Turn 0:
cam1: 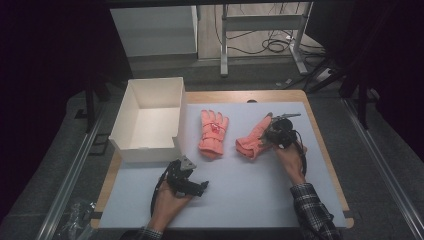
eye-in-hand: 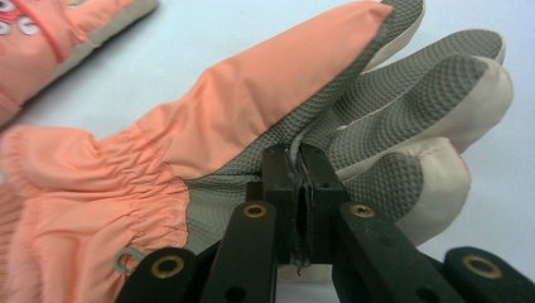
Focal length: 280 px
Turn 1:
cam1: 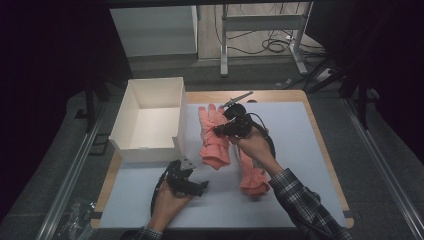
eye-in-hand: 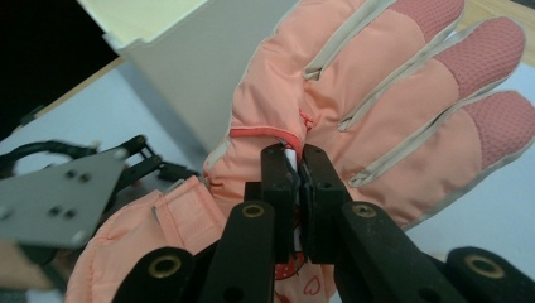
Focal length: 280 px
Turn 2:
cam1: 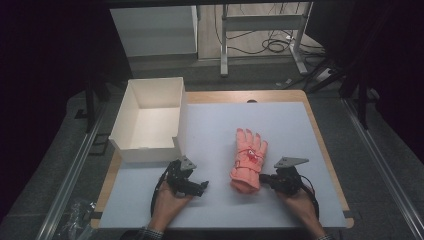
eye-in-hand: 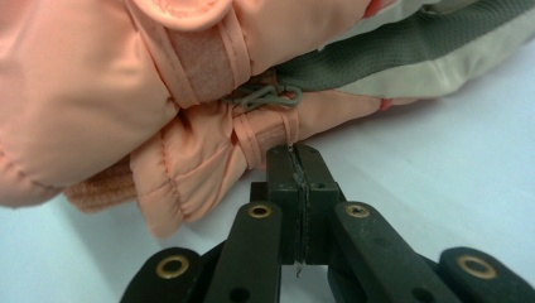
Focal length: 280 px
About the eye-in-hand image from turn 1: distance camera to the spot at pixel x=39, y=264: 0.173m.
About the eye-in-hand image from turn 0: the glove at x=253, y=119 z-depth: 0.110m.
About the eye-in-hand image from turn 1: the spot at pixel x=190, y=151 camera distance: 0.290m.
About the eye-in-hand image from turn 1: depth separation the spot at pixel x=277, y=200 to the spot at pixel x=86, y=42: 0.372m.
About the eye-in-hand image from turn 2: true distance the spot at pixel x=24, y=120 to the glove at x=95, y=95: 0.023m.
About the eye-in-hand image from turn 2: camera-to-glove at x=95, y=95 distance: 0.083m.
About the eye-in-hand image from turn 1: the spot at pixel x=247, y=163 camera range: 0.113m.
